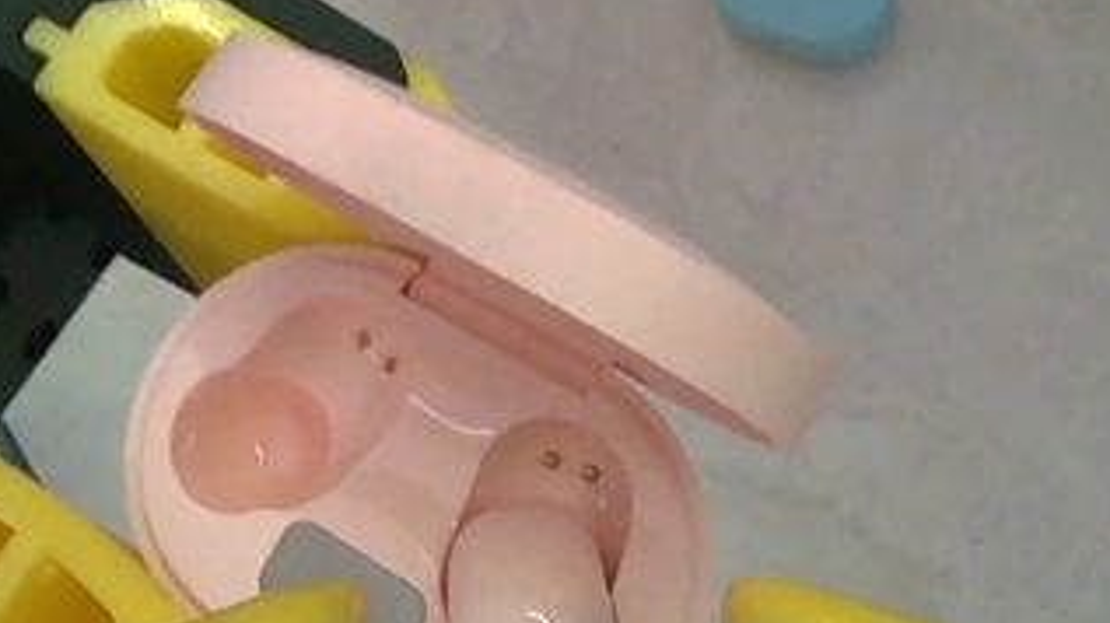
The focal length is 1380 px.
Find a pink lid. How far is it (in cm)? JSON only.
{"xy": [502, 225], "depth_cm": 9.4}
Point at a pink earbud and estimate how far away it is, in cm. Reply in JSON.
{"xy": [540, 540], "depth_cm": 11.6}
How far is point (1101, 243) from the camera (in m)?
0.396
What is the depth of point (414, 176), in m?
0.096
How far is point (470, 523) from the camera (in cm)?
12.0
